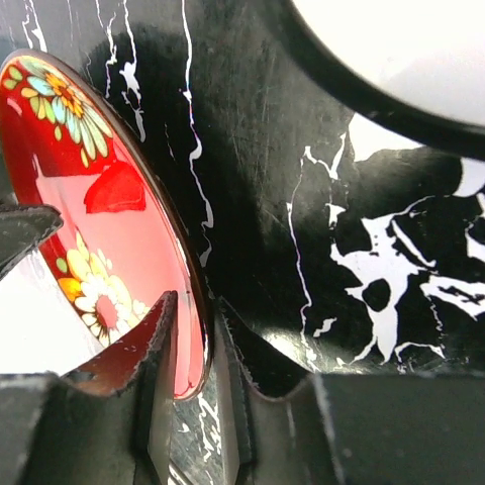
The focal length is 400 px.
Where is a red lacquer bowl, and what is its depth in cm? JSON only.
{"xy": [118, 253], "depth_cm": 19.0}
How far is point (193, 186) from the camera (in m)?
0.13
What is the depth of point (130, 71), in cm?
13.1
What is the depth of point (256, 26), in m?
0.09
